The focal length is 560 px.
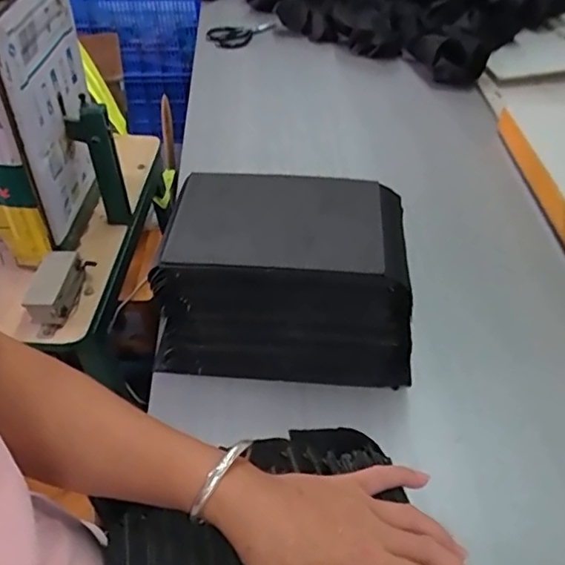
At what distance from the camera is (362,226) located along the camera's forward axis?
1.946ft

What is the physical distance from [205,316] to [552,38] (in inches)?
44.66

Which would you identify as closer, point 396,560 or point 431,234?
point 396,560

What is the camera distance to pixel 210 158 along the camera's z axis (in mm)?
1012

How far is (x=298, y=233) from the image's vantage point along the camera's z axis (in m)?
0.570

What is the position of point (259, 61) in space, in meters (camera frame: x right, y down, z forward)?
(-0.051, -0.501, 1.264)

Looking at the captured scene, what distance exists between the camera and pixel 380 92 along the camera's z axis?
1151mm

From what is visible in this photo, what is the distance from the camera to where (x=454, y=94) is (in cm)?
113.5

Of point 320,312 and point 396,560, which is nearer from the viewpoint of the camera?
point 396,560

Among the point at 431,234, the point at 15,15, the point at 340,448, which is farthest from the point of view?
the point at 431,234

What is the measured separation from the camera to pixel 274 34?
4.325ft

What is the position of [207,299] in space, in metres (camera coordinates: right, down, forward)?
(-0.077, 0.018, 0.577)

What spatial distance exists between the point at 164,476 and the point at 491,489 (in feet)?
1.185

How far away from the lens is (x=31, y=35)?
0.621m

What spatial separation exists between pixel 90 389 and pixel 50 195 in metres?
0.387

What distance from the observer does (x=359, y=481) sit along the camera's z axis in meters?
0.393

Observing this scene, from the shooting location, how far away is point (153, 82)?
6.814 feet

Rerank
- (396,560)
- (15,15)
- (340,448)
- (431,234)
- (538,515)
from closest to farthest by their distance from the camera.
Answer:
(396,560) → (340,448) → (538,515) → (15,15) → (431,234)

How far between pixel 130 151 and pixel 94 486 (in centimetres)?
70.0

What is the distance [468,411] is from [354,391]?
0.127 m

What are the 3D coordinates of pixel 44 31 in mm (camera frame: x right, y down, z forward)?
(-281, -296, 657)

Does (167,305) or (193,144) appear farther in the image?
(193,144)

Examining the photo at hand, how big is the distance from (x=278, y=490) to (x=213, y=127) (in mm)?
825
